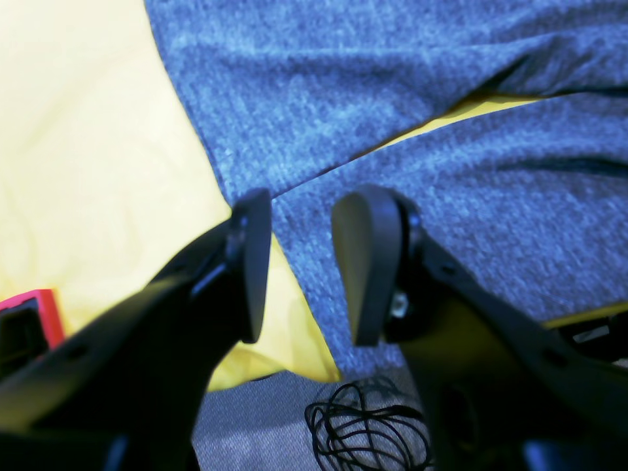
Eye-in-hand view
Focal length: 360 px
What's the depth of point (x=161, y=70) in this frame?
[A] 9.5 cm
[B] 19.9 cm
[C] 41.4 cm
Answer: [B] 19.9 cm
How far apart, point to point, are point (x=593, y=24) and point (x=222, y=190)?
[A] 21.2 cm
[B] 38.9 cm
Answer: [A] 21.2 cm
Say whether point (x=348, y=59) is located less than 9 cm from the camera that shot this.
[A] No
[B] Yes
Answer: [A] No
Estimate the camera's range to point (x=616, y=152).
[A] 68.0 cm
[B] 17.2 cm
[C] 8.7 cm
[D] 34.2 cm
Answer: [B] 17.2 cm
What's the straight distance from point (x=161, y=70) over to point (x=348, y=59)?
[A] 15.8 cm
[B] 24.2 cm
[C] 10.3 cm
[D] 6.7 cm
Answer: [C] 10.3 cm
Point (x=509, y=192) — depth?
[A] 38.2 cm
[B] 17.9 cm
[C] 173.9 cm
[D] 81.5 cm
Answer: [B] 17.9 cm
